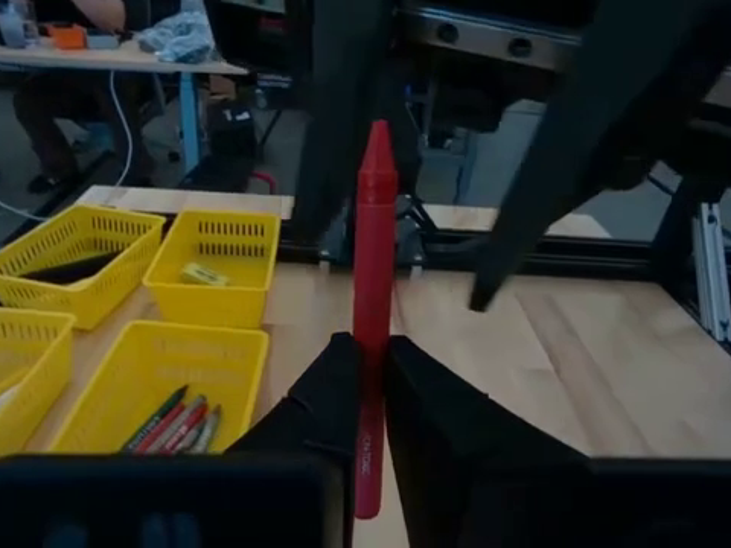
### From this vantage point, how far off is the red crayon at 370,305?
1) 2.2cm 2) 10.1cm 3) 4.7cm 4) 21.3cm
2

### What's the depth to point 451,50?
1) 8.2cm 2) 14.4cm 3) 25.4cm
2

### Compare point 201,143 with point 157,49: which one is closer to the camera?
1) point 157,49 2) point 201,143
1

